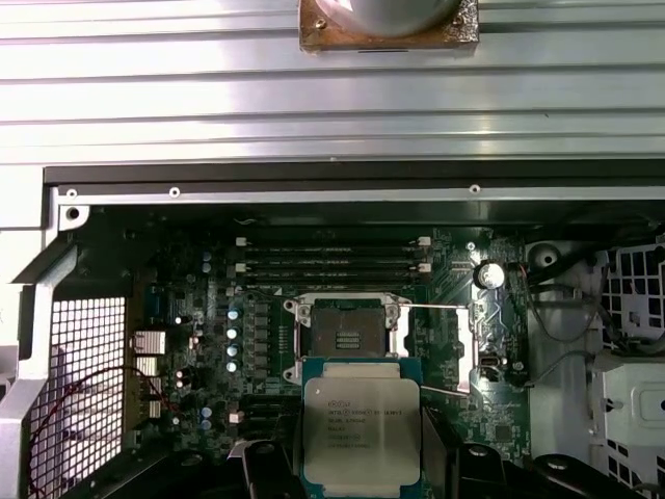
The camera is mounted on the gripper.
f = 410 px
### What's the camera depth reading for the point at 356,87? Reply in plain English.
363 mm from the camera.

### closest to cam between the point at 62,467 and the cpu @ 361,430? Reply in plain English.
I'd say the cpu @ 361,430.

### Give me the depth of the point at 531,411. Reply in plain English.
About 321 mm from the camera.

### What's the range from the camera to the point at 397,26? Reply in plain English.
The point at 397,26 sits about 353 mm away.

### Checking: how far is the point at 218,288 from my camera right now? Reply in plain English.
About 335 mm.

